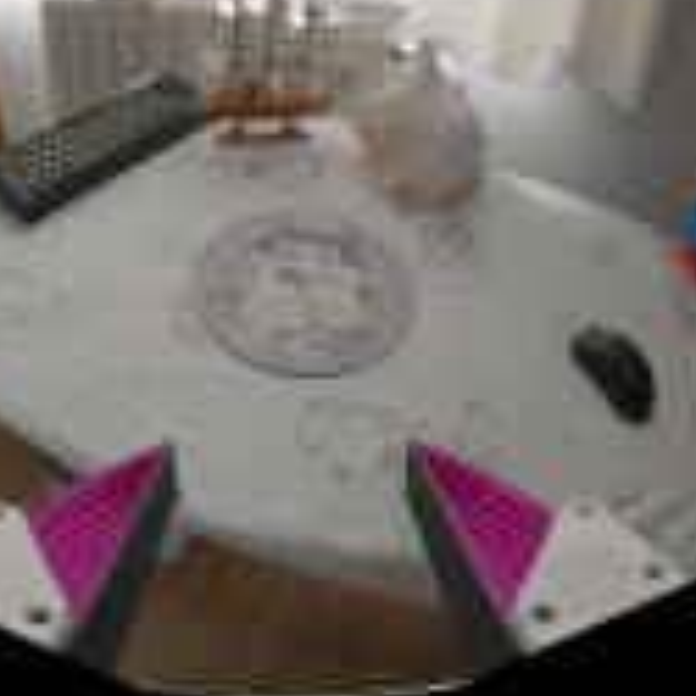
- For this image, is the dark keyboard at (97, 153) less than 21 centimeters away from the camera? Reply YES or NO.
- NO
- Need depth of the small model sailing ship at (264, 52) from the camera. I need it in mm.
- around 526 millimeters
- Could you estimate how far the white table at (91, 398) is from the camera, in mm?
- around 358 millimeters
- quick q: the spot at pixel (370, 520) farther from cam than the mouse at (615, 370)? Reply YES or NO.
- NO
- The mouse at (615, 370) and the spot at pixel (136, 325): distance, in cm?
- around 46.9 centimeters
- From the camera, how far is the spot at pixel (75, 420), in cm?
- around 34.4 centimeters
